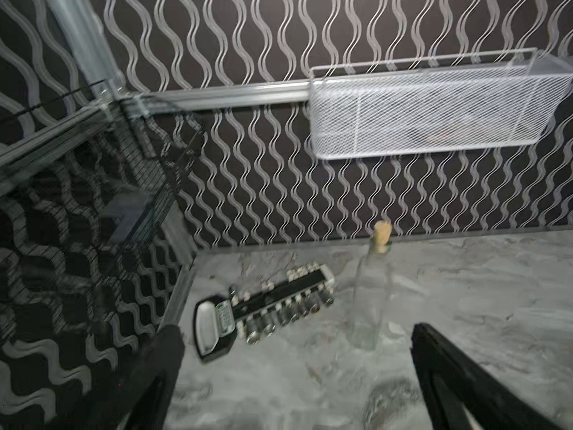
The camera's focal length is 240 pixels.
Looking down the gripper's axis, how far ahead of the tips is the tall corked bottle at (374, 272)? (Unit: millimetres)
210 mm.

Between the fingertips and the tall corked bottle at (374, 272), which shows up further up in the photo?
The tall corked bottle at (374, 272).

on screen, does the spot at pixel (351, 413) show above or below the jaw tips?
Below.

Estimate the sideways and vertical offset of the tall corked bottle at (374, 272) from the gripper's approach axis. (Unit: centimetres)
11.1 cm to the right, 15.7 cm down.

